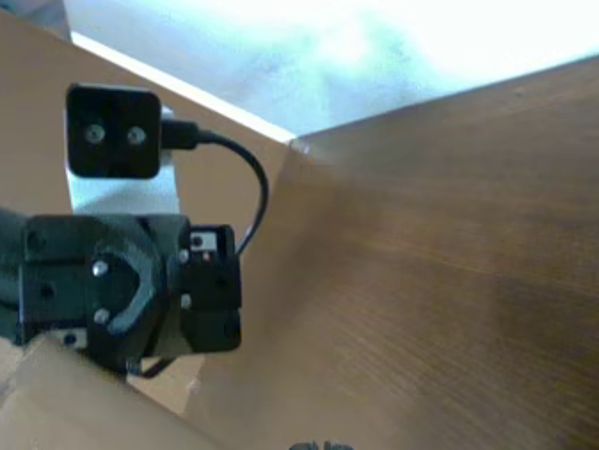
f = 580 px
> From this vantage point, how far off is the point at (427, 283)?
Approx. 0.419 metres
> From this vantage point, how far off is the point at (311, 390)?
Approx. 0.520 metres
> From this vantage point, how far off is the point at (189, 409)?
Approx. 0.872 metres
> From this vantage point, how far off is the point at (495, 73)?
Approx. 0.438 metres
